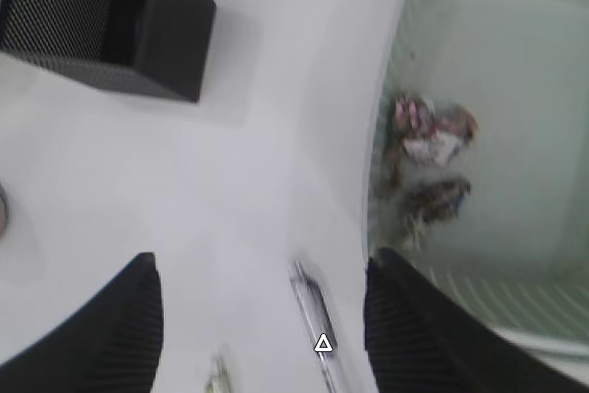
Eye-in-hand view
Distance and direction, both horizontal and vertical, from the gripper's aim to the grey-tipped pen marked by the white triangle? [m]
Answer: 0.039 right; 0.149 down
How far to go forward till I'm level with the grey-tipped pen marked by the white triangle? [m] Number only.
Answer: 0.126
